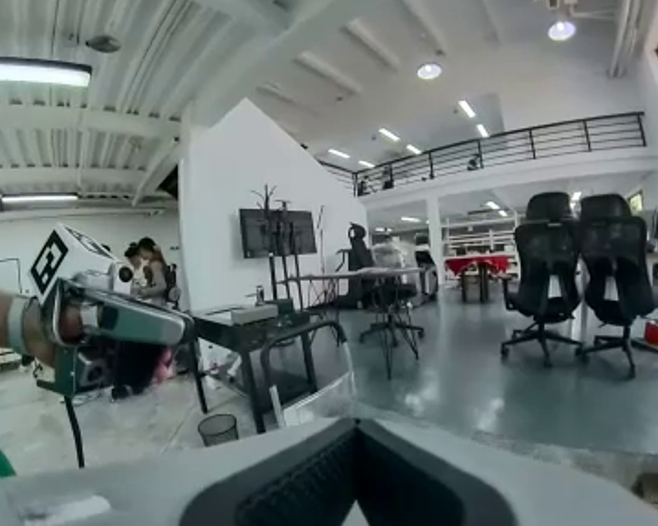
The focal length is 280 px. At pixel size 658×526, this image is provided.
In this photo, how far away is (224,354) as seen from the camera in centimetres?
215.6

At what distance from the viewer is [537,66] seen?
15.057 feet

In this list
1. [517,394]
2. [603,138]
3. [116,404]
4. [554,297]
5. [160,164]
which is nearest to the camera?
[517,394]

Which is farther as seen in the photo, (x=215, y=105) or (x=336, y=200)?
(x=336, y=200)

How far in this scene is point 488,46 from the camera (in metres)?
5.134

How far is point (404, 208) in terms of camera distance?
7.150 meters

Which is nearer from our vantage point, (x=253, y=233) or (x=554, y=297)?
(x=554, y=297)

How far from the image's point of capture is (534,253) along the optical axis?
154.7 centimetres

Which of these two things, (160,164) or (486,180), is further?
(486,180)

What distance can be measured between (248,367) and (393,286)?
5.250ft

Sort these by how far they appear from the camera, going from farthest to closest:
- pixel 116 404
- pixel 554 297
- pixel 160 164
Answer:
pixel 160 164 → pixel 116 404 → pixel 554 297

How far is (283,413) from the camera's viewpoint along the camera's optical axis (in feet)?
3.443

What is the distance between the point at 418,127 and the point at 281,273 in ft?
18.567

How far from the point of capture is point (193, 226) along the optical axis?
107.29 inches

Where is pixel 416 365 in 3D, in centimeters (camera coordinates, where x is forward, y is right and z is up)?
(192.2, 65.4, -77.3)

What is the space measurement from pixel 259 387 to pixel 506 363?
1746 mm

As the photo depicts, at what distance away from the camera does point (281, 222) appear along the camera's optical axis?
398.2 centimetres

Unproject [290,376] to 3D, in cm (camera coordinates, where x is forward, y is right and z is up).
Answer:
(185.8, -28.2, -79.5)

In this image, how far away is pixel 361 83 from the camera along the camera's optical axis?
6.850 m

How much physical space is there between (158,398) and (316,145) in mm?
8053

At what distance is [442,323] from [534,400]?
1857mm

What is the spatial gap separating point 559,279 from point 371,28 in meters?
6.228

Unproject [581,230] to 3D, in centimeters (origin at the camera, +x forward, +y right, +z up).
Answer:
(131.0, 155.3, 23.7)
